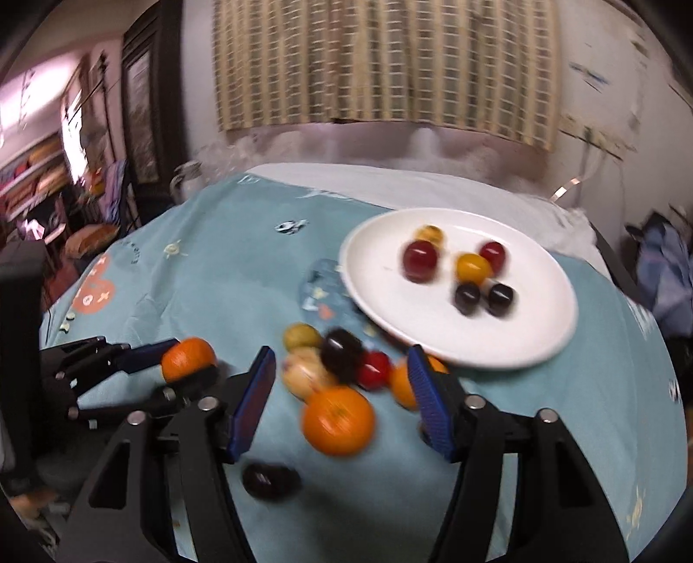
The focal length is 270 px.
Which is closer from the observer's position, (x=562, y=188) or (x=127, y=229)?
(x=562, y=188)

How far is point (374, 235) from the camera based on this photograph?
1.034 feet

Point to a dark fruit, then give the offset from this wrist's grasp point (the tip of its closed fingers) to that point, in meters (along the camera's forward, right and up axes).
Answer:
(271,476), offset (-0.010, -0.042, -0.075)

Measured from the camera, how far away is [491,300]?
0.726 feet

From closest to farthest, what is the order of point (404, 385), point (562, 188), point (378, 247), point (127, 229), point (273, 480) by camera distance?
point (273, 480) → point (404, 385) → point (378, 247) → point (562, 188) → point (127, 229)

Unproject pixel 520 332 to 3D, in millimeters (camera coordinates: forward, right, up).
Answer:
(207, 167, -46)

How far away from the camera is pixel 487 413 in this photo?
2.60 inches

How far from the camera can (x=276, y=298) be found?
0.263m

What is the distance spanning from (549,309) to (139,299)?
46.1 centimetres

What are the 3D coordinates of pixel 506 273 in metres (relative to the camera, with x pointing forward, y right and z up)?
(0.275, 0.195, 0.011)

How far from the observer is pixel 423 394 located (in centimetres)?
9.1

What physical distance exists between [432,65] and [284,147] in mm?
762

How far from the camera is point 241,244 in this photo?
0.352 m

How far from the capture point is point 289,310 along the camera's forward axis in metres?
0.249

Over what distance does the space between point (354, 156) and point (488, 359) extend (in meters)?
1.075

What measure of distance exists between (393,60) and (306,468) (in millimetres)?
1024

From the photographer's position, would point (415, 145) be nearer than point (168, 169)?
Yes

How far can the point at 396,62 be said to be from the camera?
65.4 cm
